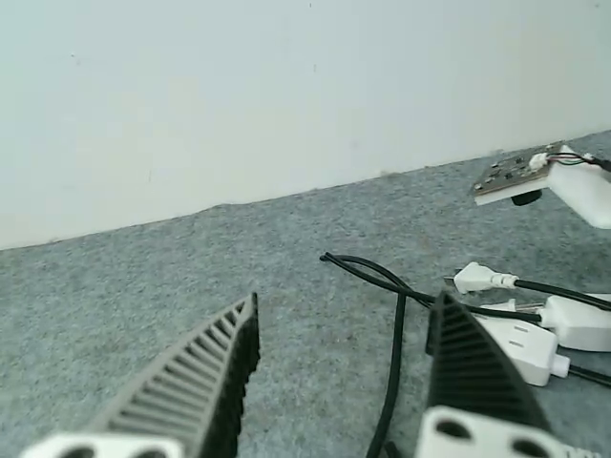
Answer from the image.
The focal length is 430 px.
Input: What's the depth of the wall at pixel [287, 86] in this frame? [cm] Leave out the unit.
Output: 40.4
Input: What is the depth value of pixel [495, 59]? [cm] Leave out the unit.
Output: 39.7
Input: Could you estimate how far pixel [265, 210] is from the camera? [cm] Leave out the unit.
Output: 45.2
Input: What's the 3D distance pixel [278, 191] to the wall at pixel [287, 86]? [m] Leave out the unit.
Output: 0.111
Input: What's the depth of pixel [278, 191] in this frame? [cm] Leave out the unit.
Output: 46.2
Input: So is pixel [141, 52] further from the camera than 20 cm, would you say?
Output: yes
